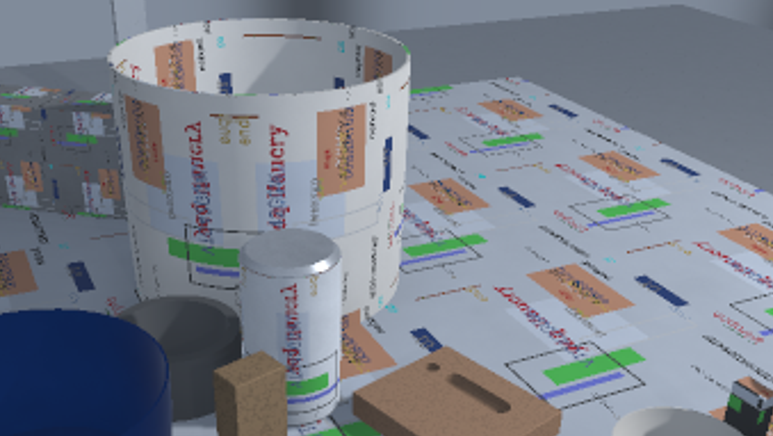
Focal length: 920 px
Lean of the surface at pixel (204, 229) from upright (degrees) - 1°
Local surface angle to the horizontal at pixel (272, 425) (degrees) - 90°
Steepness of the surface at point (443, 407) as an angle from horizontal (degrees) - 0°
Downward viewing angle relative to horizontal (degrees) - 24°
